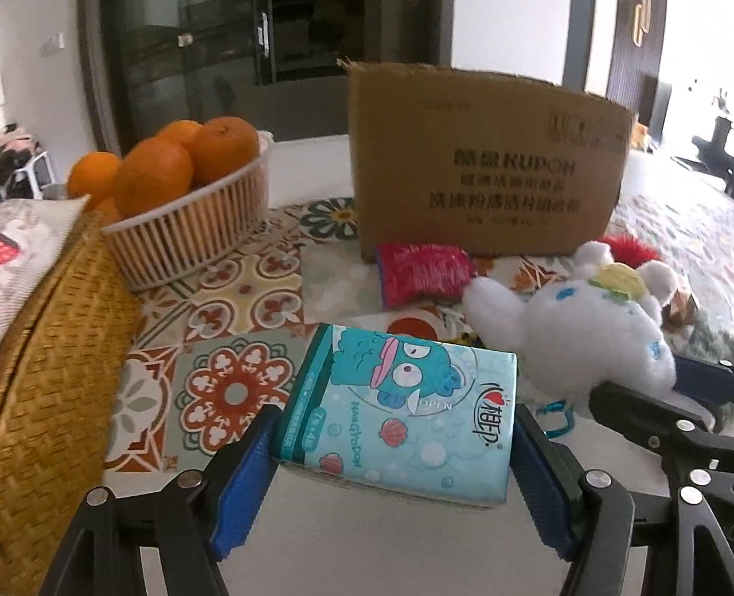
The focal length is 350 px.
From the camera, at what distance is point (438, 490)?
8.4 cm

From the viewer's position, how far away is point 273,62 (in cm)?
118.7

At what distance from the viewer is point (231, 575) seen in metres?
0.12

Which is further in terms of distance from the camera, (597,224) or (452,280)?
(597,224)

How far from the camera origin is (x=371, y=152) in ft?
0.73

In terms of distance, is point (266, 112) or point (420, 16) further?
point (420, 16)

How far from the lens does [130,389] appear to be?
0.20m

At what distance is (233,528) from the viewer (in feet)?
0.22

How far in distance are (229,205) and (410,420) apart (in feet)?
0.84

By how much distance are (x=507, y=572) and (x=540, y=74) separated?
5.924ft

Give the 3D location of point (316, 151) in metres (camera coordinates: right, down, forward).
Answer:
(-0.086, -0.241, 0.542)

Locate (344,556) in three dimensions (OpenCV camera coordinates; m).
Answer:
(-0.012, 0.115, 0.127)

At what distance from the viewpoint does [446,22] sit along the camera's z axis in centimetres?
109.0

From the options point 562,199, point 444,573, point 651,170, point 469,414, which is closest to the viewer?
point 469,414

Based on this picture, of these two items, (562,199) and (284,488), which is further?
(562,199)

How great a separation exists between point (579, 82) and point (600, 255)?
3.31m

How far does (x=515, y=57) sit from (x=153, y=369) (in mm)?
1705

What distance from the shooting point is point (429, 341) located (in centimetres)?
11.5

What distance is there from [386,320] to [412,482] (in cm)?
15.8

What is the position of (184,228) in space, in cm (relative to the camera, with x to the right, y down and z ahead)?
(-14.9, -5.8, 25.7)

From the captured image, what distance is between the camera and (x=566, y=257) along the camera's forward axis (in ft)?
0.97

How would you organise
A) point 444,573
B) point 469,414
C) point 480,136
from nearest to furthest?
point 469,414
point 444,573
point 480,136

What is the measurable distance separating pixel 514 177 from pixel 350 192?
0.695 feet
